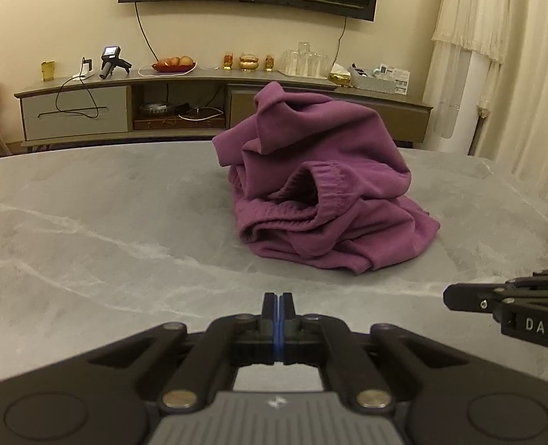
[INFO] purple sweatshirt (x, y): x=320, y=183
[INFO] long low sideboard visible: yes
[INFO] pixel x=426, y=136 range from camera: 1.87m
